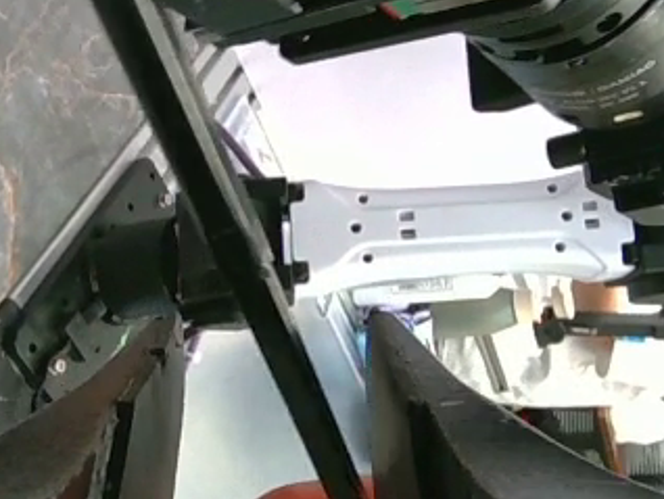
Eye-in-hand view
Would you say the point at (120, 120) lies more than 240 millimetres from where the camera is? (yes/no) yes
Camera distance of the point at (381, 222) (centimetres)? Estimated at 47 centimetres.
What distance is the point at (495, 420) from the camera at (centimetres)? Looks like 9 centimetres.
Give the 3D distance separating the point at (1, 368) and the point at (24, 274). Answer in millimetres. About 59 millimetres, straight-line.
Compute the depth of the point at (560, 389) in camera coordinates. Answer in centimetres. Looks like 165 centimetres.
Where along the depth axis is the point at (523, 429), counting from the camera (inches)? I'd estimate 4 inches.
